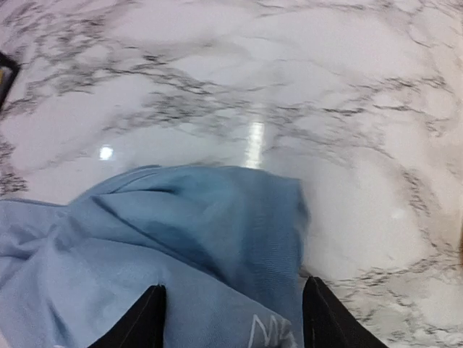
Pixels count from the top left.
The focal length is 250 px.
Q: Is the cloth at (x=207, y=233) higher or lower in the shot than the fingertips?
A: Higher
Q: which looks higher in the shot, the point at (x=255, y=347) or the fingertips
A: The fingertips
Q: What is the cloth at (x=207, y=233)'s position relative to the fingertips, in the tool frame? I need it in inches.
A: Left 0.4 inches / up 0.2 inches / forward 1.5 inches
